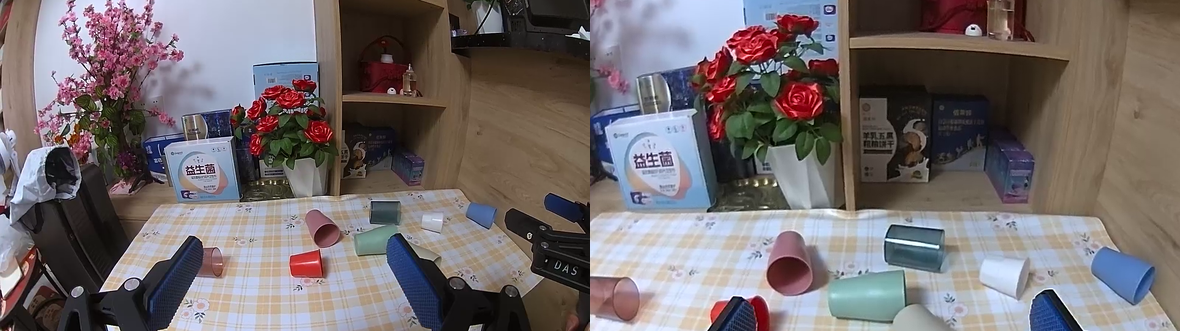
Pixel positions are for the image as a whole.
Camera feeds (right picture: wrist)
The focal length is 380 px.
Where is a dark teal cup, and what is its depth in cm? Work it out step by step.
Position in the image: (915, 247)
Opposite edges: (884, 244), (945, 251)
Size in the image = √((945 − 884)² + (251 − 244)²) = 61 px
Real size ≈ 9.9 cm
Depth = focal length × real size ÷ size in the image = 380 × 9.9 ÷ 61 = 61.7 cm
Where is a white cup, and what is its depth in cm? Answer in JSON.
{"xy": [1005, 276], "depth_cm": 54.0}
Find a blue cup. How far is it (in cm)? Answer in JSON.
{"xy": [1123, 274], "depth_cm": 52.4}
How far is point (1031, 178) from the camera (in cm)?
84.3
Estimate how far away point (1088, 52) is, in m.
0.606
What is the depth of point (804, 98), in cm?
59.8
